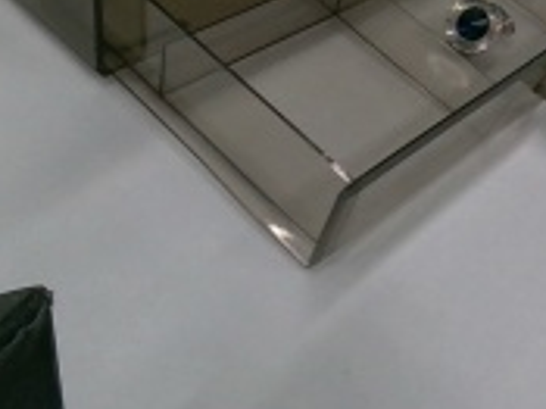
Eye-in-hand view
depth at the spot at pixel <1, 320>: 7.9 centimeters
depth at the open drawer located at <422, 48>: 22.9 centimeters
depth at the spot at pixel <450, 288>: 16.9 centimeters
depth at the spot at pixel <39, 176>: 16.9 centimeters
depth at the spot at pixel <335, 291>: 16.2 centimeters
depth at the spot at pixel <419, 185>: 18.7 centimeters
